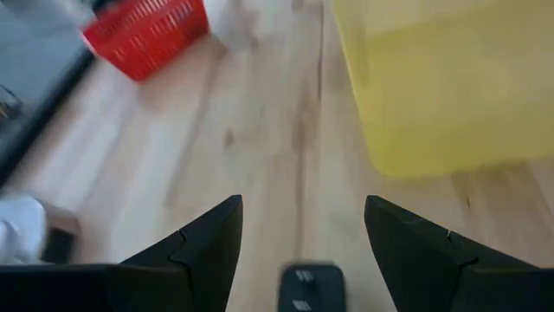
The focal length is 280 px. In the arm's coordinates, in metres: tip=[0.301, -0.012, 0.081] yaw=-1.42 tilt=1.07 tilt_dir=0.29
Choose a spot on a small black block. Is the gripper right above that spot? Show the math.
Small black block: at (312, 286)
Going straight down, the gripper lands at: (329, 273)
Gap right in the image ≈ -0.005 m
Gap up in the image ≈ -0.018 m
Image right, in the arm's axes = (cos(yaw), sin(yaw)) = (cos(-1.42), sin(-1.42)) = (0.150, -0.989)
Image up, in the arm's axes = (-sin(yaw), cos(yaw)) = (0.989, 0.150)
Move = gap right × image right + gap up × image up = -0.005 × (0.150, -0.989) + (-0.018) × (0.989, 0.150) = (-0.019, 0.002) m
New position = tip + move = (0.301, -0.012) + (-0.019, 0.002) = (0.282, -0.010) m
Length of the move = √((-0.019)² + 0.002²) = 0.019 m
Lined up (within 0.02 m)? 0.019 < 0.02, so yes
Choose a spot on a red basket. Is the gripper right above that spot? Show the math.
Red basket: at (148, 35)
Going straight down, the gripper lands at: (329, 273)
Gap right in the image ≈ -0.177 m
Gap up in the image ≈ 0.273 m
Image right, in the arm's axes = (cos(yaw), sin(yaw)) = (cos(-1.42), sin(-1.42)) = (0.150, -0.989)
Image up, in the arm's axes = (-sin(yaw), cos(yaw)) = (0.989, 0.150)
Move = gap right × image right + gap up × image up = -0.177 × (0.150, -0.989) + 0.273 × (0.989, 0.150) = (0.243, 0.216) m
New position = tip + move = (0.301, -0.012) + (0.243, 0.216) = (0.544, 0.204) m
Length of the move = √(0.243² + 0.216²) = 0.325 m
Lined up (within 0.02 m)? 0.325 ≥ 0.02, so no
